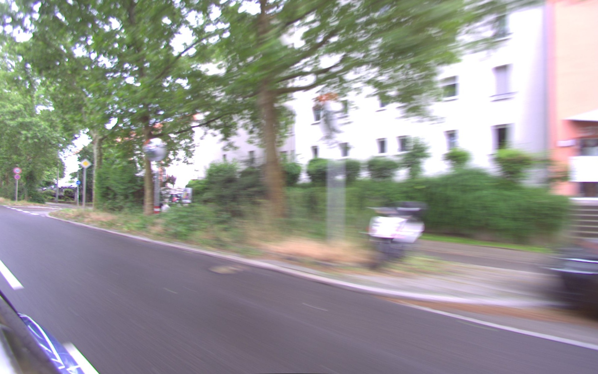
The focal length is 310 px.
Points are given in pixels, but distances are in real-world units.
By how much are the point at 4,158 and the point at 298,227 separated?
131 ft

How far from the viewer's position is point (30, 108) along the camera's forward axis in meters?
31.9

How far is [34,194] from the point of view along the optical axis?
32.1 meters

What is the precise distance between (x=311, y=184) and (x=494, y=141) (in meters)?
9.03

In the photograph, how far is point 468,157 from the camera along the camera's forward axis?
41.5ft

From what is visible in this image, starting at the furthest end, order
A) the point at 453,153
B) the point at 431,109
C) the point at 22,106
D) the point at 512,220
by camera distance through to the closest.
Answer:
the point at 22,106 > the point at 453,153 > the point at 512,220 > the point at 431,109

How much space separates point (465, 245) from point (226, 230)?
7403 millimetres

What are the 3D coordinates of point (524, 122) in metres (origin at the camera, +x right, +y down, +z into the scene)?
(10.07, -2.70, 13.60)

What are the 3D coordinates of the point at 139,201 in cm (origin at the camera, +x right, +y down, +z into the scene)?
(-724, 72, 1450)

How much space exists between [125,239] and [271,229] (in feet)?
17.6

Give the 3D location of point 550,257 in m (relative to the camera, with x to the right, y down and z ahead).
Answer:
(6.80, 1.84, 8.26)

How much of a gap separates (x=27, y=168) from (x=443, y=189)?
38934mm

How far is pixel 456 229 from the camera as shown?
1110 cm

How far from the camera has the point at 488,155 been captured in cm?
1448

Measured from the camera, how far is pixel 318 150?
79.0 ft

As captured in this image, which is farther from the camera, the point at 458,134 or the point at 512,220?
the point at 458,134

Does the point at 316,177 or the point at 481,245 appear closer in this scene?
the point at 481,245

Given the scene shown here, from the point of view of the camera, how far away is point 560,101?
1138 centimetres

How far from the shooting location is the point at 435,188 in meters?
11.5

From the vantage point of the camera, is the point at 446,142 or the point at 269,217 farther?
the point at 446,142

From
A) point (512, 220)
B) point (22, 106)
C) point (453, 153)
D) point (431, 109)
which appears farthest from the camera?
point (22, 106)

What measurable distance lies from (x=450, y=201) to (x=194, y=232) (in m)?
8.67

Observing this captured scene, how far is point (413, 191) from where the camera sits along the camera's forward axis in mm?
11975
